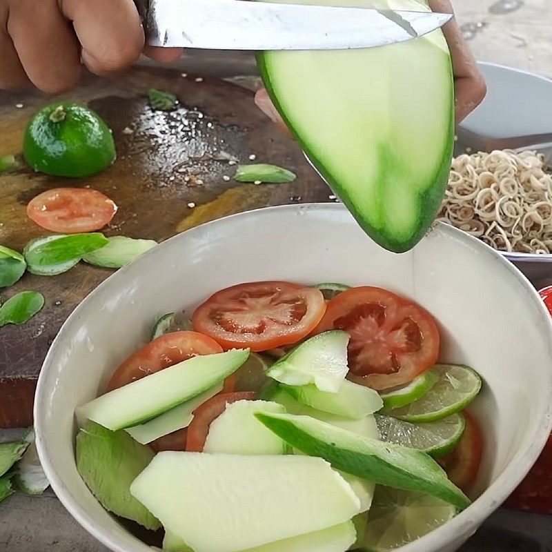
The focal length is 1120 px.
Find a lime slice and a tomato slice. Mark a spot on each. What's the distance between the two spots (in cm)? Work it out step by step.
Lime slice: at (443, 395), depth: about 44.8 cm
Tomato slice: at (259, 314), depth: about 47.5 cm
Offset in the image plane: about 8.0 cm
Depth offset = 47.5 - 44.8 = 2.7 cm
Distance = sqrt(offset in the image plane^2 + depth offset^2) = sqrt(8.0^2 + 2.7^2) = 8.4 cm
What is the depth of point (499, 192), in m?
0.652
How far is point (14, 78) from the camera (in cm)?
54.4
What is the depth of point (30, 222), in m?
0.619
